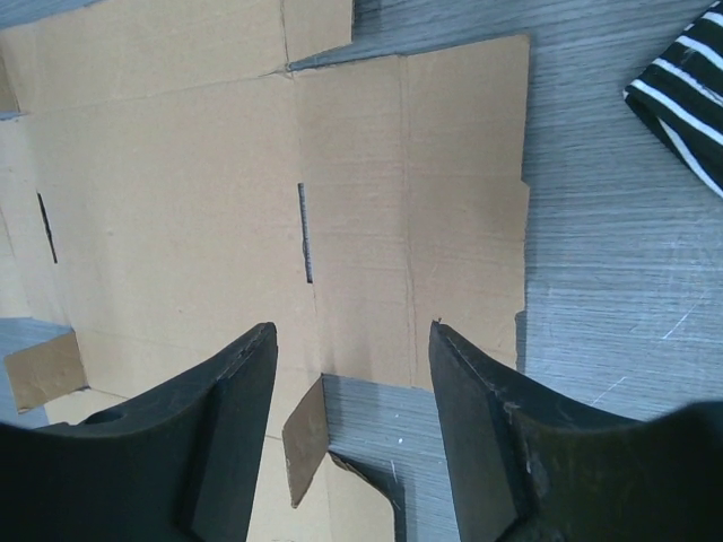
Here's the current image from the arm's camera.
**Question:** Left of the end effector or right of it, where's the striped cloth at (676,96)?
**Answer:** Right, judging by the image.

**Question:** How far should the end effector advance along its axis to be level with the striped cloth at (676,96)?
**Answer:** Approximately 7.4 cm.

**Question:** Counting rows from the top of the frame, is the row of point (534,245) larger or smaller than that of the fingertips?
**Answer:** The row number is smaller for point (534,245).

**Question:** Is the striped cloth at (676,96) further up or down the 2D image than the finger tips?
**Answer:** In the 2D image, the striped cloth at (676,96) appears further up.

